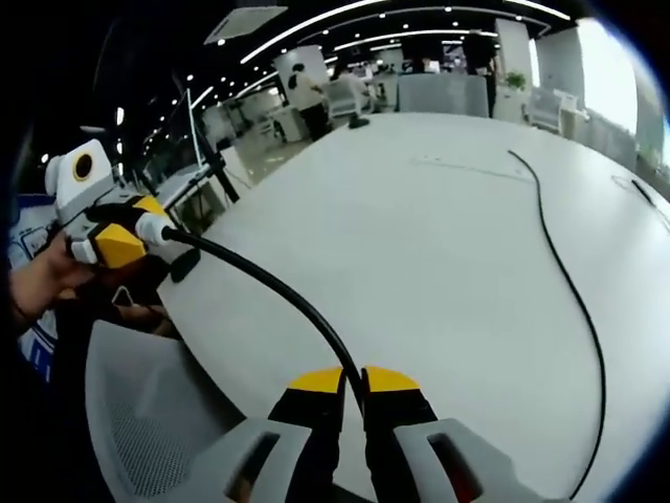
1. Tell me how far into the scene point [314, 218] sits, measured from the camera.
40.7 centimetres
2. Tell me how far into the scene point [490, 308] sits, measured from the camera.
20.5 centimetres
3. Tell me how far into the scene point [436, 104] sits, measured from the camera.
81.5 centimetres
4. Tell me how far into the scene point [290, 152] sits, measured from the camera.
342.6 centimetres
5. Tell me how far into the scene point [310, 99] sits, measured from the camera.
274.1 centimetres
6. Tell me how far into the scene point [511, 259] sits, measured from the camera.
23.6 centimetres
